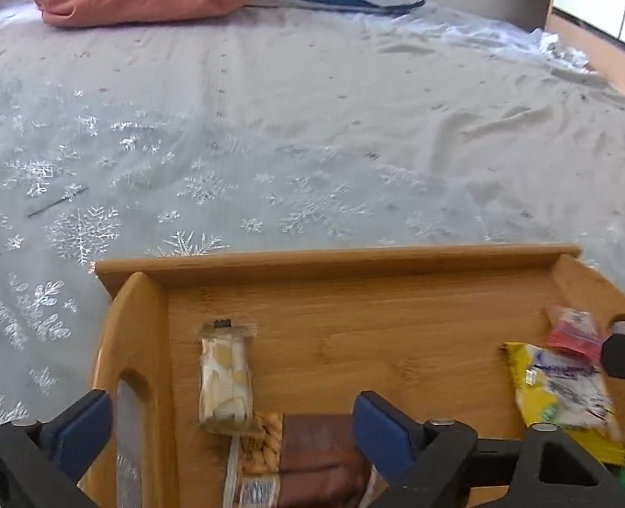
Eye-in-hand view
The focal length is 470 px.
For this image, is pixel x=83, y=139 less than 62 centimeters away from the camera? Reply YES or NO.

YES

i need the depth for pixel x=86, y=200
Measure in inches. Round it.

Roughly 13 inches

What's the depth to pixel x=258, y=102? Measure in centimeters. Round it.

Roughly 53 centimeters

